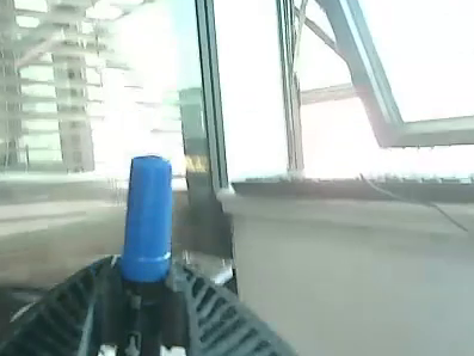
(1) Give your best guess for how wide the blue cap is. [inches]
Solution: The width of the blue cap is 0.4 inches.
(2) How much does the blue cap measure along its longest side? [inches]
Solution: The actual length of the blue cap is close to 1.1 inches.
